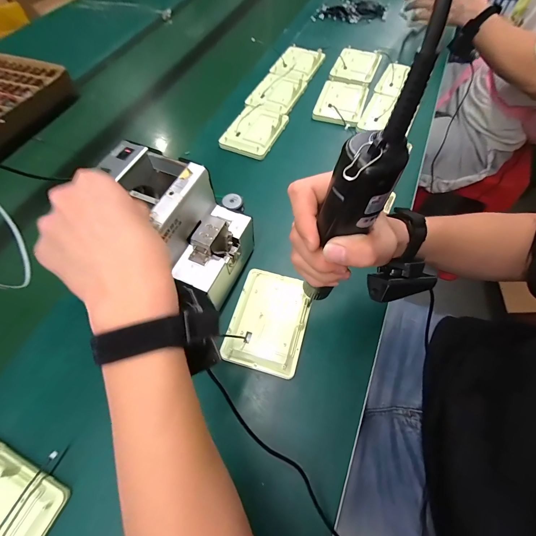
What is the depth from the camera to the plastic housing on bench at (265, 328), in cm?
37.8
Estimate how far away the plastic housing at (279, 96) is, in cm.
63.3
